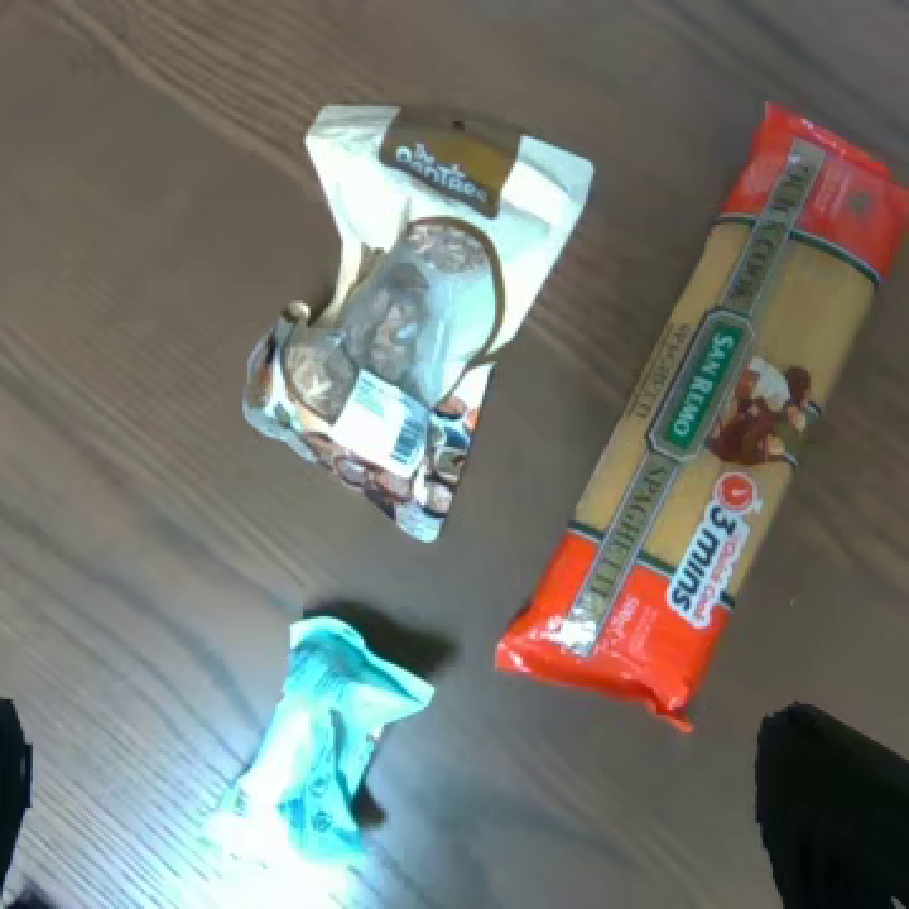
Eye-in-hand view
If this image were projected onto a thin screen and watched from in front of the screen, would the teal packet at x=286, y=819 appear to the left or right of the red spaghetti packet at x=617, y=632? Left.
When the teal packet at x=286, y=819 is pulled away from the red spaghetti packet at x=617, y=632, which side of the teal packet at x=286, y=819 goes first, right or left? Left.
With y measured upward from the image's bottom edge, which of the teal packet at x=286, y=819 or the red spaghetti packet at x=617, y=632 comes first when sorting by y ascending? The teal packet.
If you slide a card upward over the picture from the bottom, which of the red spaghetti packet at x=617, y=632 or the teal packet at x=286, y=819 disappears sooner? The teal packet.
